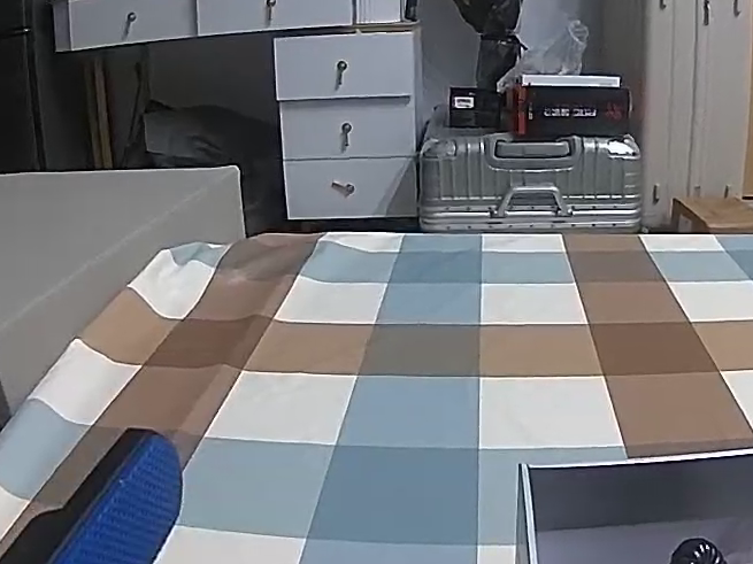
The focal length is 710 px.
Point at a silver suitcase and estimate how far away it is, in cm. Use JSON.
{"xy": [481, 182], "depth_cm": 147.5}
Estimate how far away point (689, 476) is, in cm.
18.7
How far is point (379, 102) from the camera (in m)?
1.661
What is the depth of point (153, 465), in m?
0.096
